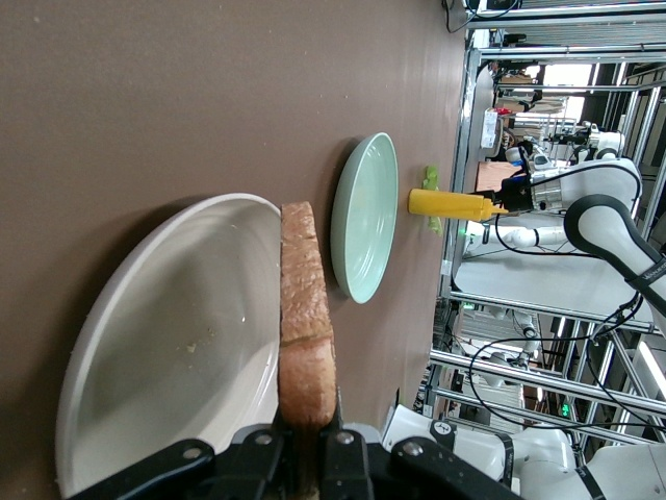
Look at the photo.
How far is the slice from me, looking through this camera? Estimated at 13.3 cm.
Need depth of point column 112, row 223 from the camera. That's 17.9 cm.
